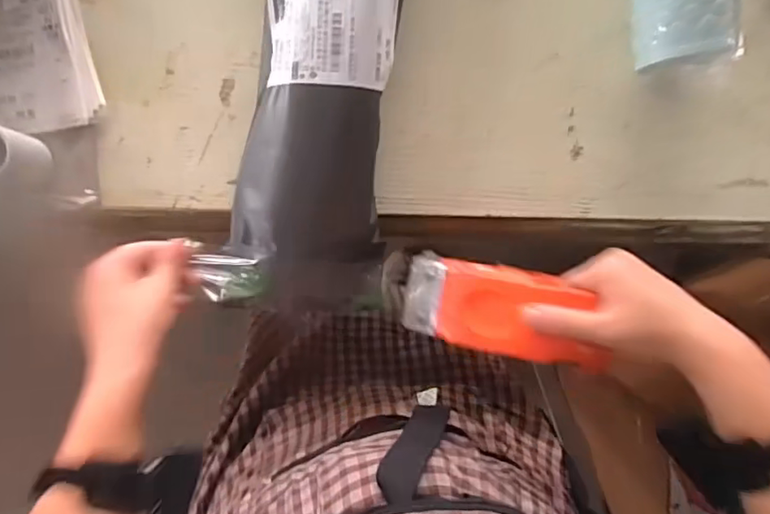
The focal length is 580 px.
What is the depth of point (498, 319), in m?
0.429
